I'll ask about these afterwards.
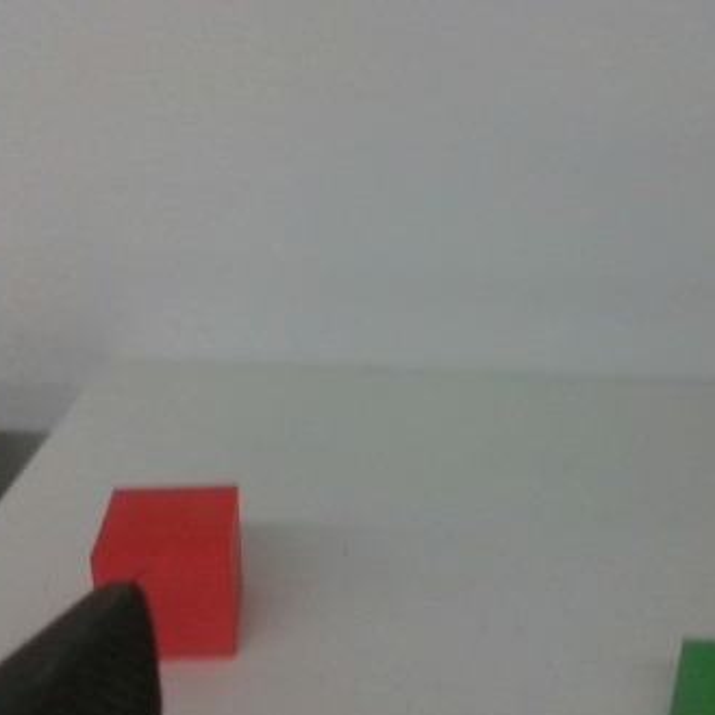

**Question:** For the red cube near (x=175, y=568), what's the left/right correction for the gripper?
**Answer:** Looks like 98mm left.

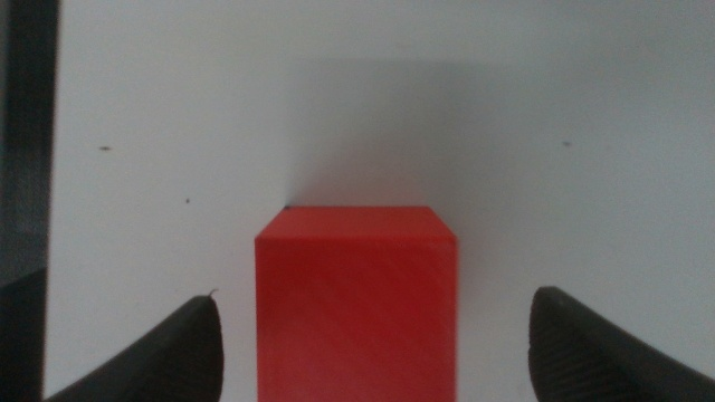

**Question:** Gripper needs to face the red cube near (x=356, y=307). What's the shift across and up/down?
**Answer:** Roughly 5mm left and 0mm up.

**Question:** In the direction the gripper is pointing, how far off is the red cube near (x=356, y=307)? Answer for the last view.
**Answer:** 7mm ahead.

